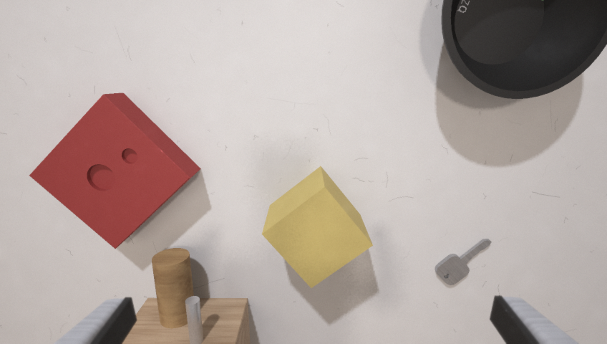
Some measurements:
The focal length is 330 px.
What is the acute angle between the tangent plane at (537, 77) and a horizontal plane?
65°.
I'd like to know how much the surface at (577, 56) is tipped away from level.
70°.
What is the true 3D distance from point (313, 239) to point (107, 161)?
0.13 m.
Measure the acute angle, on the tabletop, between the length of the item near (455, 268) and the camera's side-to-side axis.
44°.
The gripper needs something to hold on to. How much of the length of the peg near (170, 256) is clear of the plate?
0.05 m.
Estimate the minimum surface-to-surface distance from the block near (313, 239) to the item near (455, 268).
0.07 m.
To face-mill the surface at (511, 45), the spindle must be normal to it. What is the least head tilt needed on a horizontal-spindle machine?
90°.
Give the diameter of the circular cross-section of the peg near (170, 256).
0.02 m.
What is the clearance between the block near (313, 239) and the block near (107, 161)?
0.05 m.
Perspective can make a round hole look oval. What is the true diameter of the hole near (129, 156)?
0.01 m.
